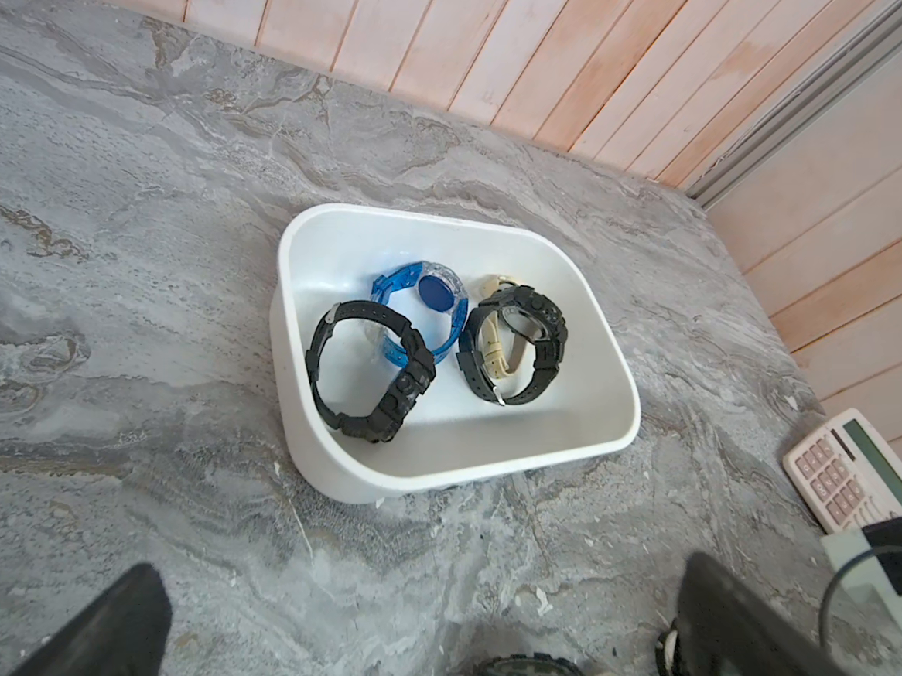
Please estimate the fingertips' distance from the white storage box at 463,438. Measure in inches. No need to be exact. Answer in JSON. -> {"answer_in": 10}
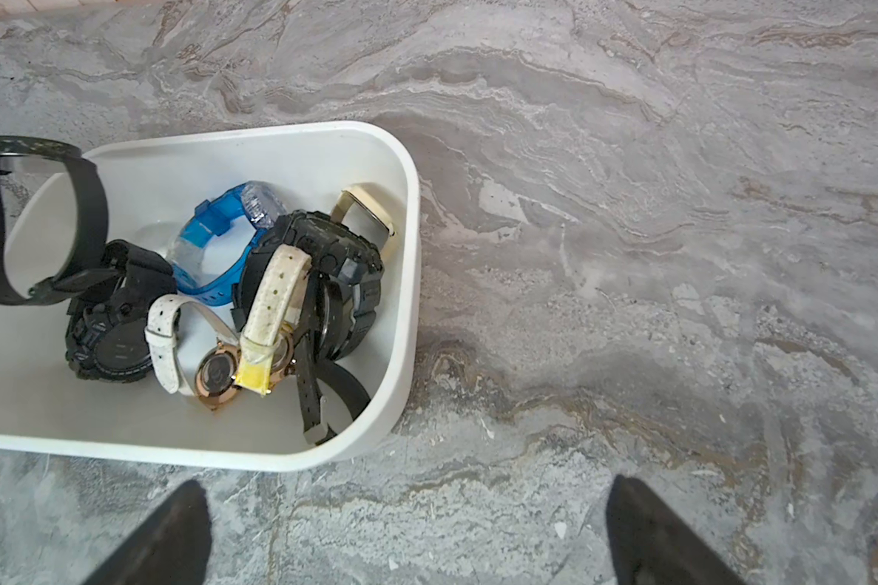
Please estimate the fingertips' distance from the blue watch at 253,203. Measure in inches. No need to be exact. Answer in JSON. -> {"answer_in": 9}
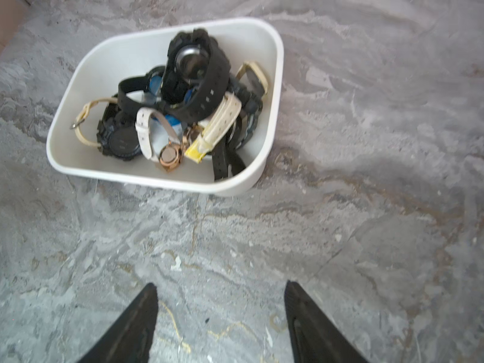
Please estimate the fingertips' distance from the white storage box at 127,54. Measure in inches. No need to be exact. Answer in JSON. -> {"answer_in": 11}
